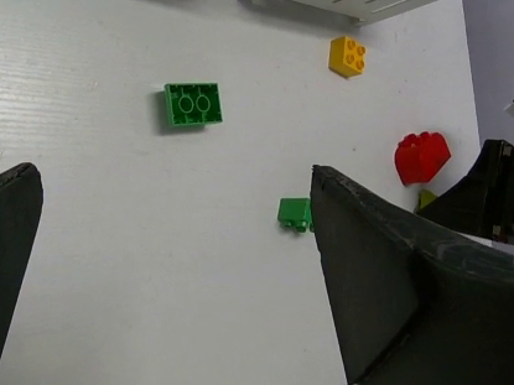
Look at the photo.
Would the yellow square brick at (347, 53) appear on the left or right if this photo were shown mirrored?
left
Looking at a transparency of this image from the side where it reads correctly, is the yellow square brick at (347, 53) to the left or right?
right
